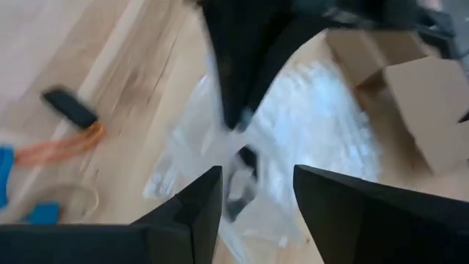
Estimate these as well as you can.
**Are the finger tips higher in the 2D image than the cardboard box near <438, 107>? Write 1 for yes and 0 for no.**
0

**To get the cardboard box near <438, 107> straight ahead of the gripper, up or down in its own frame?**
down

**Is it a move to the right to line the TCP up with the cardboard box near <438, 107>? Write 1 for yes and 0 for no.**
1

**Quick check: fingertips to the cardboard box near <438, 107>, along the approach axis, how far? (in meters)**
approximately 0.225 m

